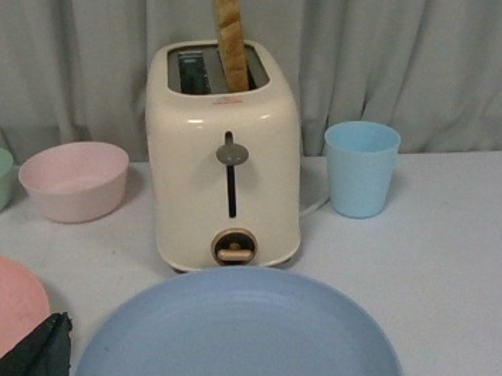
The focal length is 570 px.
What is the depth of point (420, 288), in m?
0.503
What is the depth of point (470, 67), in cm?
66.0
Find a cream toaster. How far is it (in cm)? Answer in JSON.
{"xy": [223, 147], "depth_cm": 42.7}
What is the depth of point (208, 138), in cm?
44.0
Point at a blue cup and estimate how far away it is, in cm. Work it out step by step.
Location: (356, 195)
Edge pixels: (362, 121), (362, 217)
Apparent size = 217 − 121 = 96 px
Real size ≈ 10.8 cm
Depth = focal length × real size / apparent size = 570 × 10.8 / 96 = 64.1 cm
